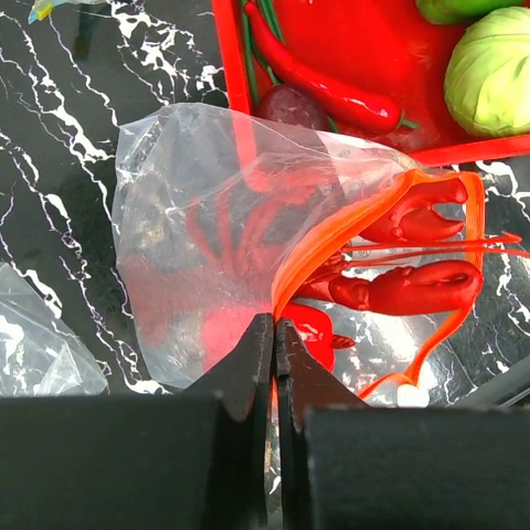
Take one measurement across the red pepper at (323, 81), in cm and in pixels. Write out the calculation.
Actual size ≈ 14.3 cm
Opposite edges: (252, 31), (393, 130)
Apparent size = √((393 − 252)² + (130 − 31)²) = 172 px
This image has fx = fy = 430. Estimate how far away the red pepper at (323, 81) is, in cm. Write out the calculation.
Depth = focal length × actual size / apparent size = 430 × 14.3 / 172 = 35.8 cm
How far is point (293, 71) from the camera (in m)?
0.35
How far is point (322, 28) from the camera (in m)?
0.38
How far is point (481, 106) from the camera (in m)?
0.33
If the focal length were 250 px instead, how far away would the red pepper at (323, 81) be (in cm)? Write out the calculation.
Depth = focal length × actual size / apparent size = 250 × 14.3 / 172 = 20.8 cm
